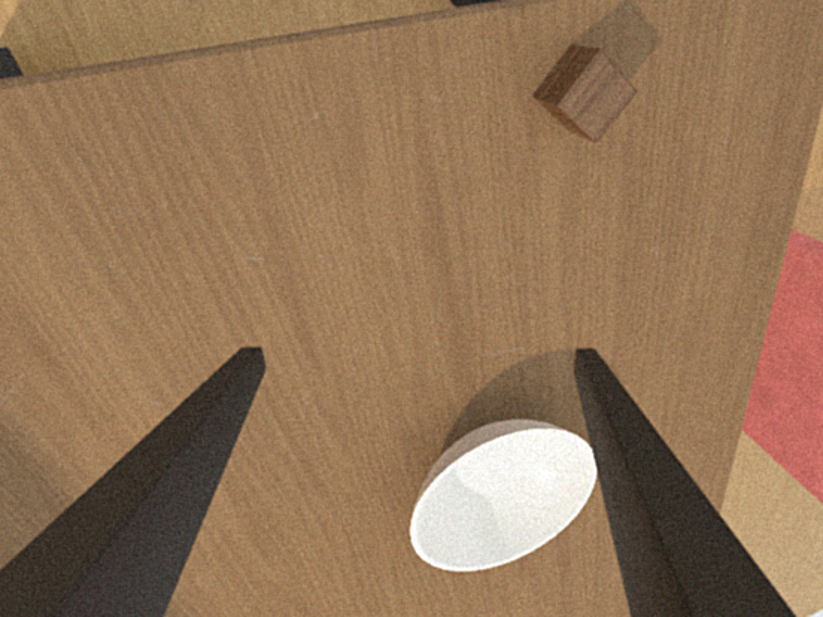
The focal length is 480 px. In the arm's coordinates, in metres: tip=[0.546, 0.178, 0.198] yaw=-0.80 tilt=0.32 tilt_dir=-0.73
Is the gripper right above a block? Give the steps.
Block: at (585, 91)
Where the gripper would land: (355, 196)
Offset right in the picture ≈ 0.097 m
Offset up in the picture ≈ 0.045 m
Picture right, in the arm's axes = (cos(yaw), sin(yaw)) = (cos(-0.80), sin(-0.80)) = (0.697, -0.717)
Picture up, in the arm's axes = (-sin(yaw), cos(yaw)) = (0.717, 0.697)
Move = offset right × picture right + offset up × picture up = 0.097 × (0.697, -0.717) + 0.045 × (0.717, 0.697) = (0.100, -0.038) m
Goal = tip + move = (0.546, 0.178) + (0.100, -0.038) = (0.646, 0.140) m
Length of the move = √(0.100² + (-0.038)²) = 0.107 m
Lined up (within 0.02 m)? 0.107 ≥ 0.02, so no
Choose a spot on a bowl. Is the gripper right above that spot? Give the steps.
Bowl: at (501, 494)
Where the gripper would land: (355, 196)
Offset right in the picture ≈ 0.081 m
Offset up in the picture ≈ -0.234 m
Picture right, in the arm's axes = (cos(yaw), sin(yaw)) = (cos(-0.80), sin(-0.80)) = (0.697, -0.717)
Picture up, in the arm's axes = (-sin(yaw), cos(yaw)) = (0.717, 0.697)
Move = offset right × picture right + offset up × picture up = 0.081 × (0.697, -0.717) + (-0.234) × (0.717, 0.697) = (-0.111, -0.221) m
Goal = tip + move = (0.546, 0.178) + (-0.111, -0.221) = (0.435, -0.043) m
Length of the move = √((-0.111)² + (-0.221)²) = 0.247 m
Lined up (within 0.02 m)? 0.247 ≥ 0.02, so no
